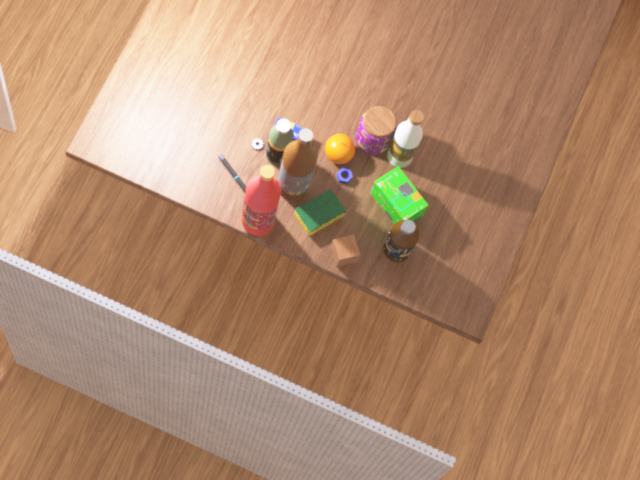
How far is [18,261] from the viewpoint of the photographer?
2761 mm

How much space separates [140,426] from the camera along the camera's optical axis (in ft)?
12.060

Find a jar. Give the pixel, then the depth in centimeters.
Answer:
(376, 130), 313.9 centimeters

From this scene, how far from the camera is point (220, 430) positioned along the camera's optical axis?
335.7cm

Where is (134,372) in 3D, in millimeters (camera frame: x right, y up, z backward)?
(-431, -308, -3178)

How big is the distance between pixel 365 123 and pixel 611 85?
131.2 cm

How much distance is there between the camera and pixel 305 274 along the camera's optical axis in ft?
12.688

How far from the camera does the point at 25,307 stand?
10.011 feet

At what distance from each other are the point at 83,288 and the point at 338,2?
3.450 feet

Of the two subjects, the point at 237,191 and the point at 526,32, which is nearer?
the point at 237,191

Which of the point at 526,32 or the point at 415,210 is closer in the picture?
the point at 415,210

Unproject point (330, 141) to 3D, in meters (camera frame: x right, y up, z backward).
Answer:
(0.024, 0.229, -3.180)

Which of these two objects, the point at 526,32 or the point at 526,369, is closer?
the point at 526,32

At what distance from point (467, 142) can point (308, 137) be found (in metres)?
0.529

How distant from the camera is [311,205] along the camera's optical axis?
3145 millimetres

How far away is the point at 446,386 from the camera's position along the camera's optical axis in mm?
3806

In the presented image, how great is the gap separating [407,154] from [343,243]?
0.851 feet

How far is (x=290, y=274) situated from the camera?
152.07 inches
